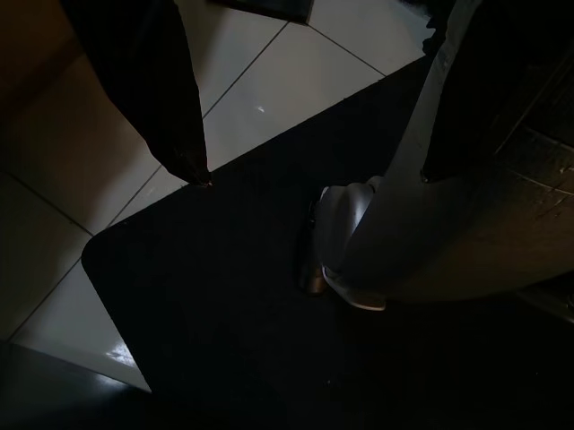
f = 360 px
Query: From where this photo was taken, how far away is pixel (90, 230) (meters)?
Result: Approximately 0.606 m.
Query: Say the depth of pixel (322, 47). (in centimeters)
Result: Approximately 72.2 cm.
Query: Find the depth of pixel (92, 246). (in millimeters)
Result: Approximately 596 mm.
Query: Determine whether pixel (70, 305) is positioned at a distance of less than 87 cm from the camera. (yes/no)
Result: Yes.
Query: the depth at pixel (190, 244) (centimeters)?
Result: Approximately 61.2 cm.
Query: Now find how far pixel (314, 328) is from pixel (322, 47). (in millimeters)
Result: Approximately 547 mm.
